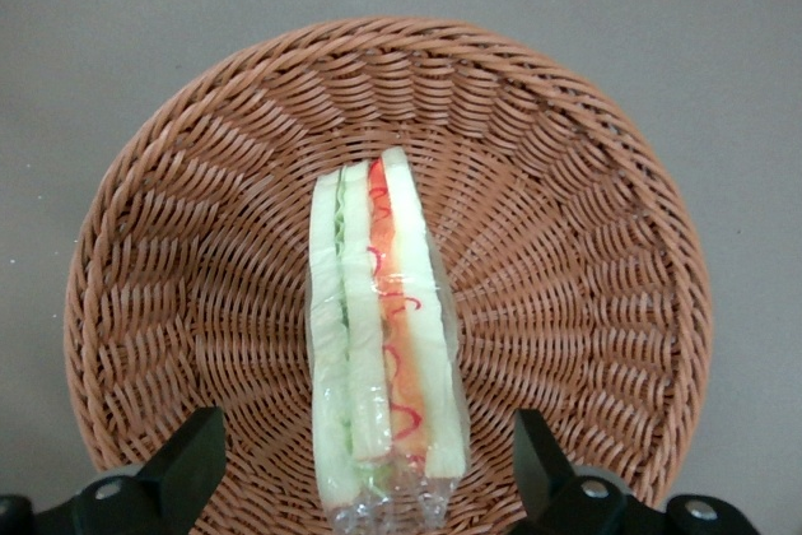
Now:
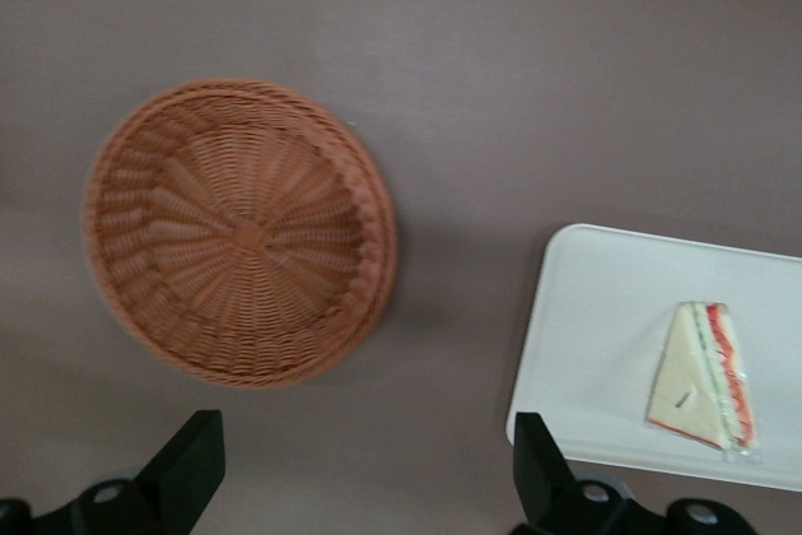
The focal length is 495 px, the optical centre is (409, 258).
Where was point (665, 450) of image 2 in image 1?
out of view
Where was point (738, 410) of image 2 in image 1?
out of view
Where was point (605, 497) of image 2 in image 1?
on the gripper
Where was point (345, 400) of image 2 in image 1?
out of view
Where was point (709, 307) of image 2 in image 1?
out of view
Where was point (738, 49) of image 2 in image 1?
out of view
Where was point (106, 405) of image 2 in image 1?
out of view
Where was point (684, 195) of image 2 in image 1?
out of view
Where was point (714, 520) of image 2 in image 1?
on the gripper
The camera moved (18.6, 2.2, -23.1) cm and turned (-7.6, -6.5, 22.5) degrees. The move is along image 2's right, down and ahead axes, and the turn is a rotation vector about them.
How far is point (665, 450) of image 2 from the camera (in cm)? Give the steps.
Match in image 1: out of view, so can't triangulate
Depth by eye ≈ 55.8 cm
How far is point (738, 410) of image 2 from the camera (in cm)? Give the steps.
Match in image 1: out of view, so can't triangulate
Depth by eye ≈ 45.6 cm
